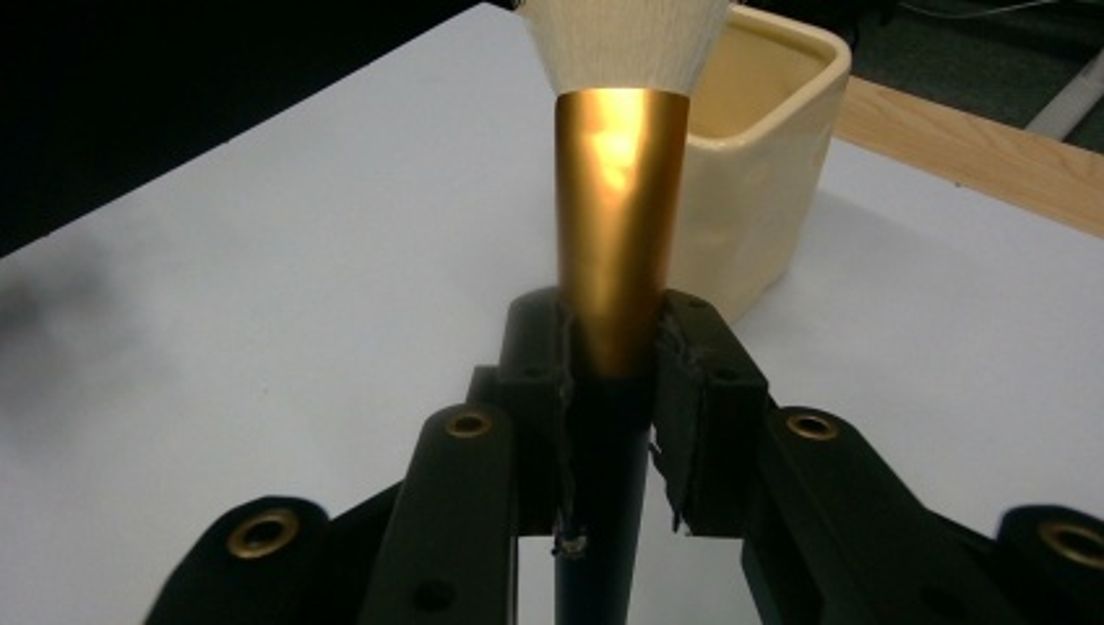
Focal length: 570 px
Check whether the gold ferrule measures more than 0.78 cm from side to side. Yes or no? yes
Depth estimate for the gold ferrule, please. 8 cm
What is the distance between the gold ferrule located at (618,123) and the cream square ceramic cup located at (738,233), measured point to point? 13 cm
Camera distance of the cream square ceramic cup? 20 cm
Tell me how long the gold ferrule is, end to end. 4 cm
